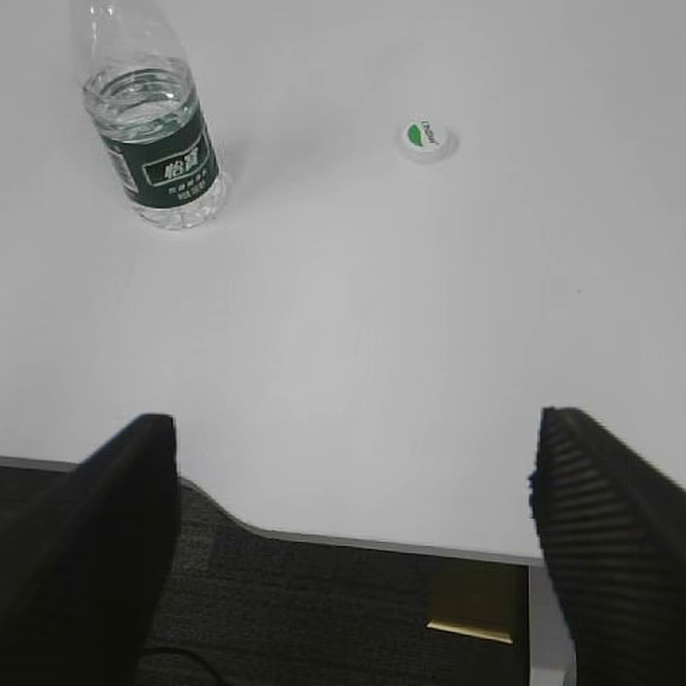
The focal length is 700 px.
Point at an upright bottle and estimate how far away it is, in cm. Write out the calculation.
Location: (160, 142)
Edges: (95, 125), (197, 94)
Apparent size = sqrt((197 - 95)^2 + (125 - 94)^2) = 107 px
Real size: about 5.6 cm
Depth = focal length * real size / apparent size = 700 * 5.6 / 107 = 36.6 cm
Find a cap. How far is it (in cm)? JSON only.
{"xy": [426, 139], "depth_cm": 46.1}
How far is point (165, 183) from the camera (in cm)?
40.1
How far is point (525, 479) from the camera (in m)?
0.347
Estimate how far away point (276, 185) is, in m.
0.458
